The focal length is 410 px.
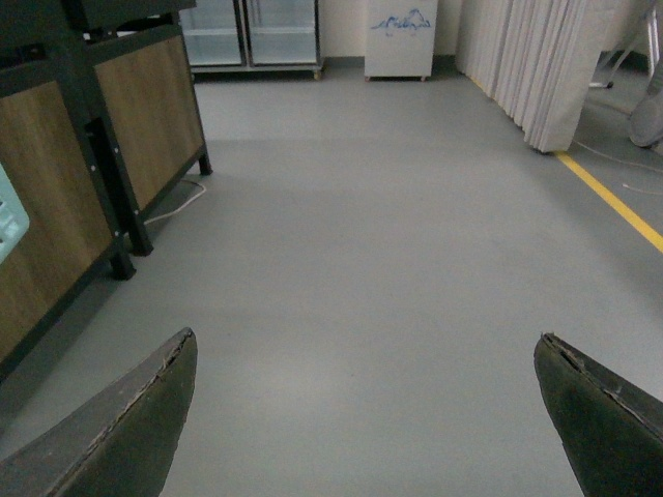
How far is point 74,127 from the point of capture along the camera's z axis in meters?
0.998

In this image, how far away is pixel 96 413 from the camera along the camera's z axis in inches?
2.74

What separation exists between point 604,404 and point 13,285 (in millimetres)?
996

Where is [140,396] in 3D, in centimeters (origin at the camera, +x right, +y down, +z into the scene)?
(-3.5, 2.6, 7.4)

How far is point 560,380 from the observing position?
0.291ft

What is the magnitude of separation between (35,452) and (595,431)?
0.098 m

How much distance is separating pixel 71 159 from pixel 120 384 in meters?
1.118

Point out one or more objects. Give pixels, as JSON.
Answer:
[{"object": "curtain", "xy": [538, 62]}, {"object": "white cabinet", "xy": [399, 35]}]

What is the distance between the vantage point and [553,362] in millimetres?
92

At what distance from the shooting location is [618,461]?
7.4 centimetres

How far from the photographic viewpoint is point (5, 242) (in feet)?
2.212

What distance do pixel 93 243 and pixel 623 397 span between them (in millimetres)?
1200

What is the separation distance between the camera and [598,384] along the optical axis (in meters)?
0.079

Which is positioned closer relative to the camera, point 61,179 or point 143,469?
point 143,469

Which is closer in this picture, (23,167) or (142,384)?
(142,384)

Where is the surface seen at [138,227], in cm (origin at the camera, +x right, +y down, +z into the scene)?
(-58.5, -7.9, 124.1)

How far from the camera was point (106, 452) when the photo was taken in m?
0.066
